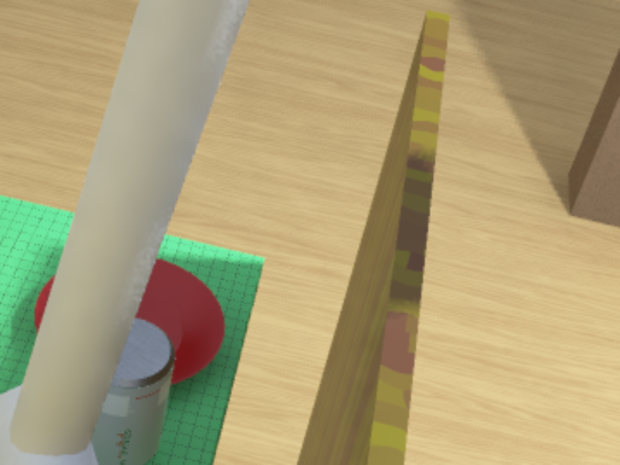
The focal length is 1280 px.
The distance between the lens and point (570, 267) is 2653 millimeters.
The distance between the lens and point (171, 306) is 1178 millimeters.
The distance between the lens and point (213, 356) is 1120 millimeters.
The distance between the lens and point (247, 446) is 2132 millimeters.
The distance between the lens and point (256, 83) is 2940 millimeters.
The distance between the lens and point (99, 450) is 1011 millimeters.
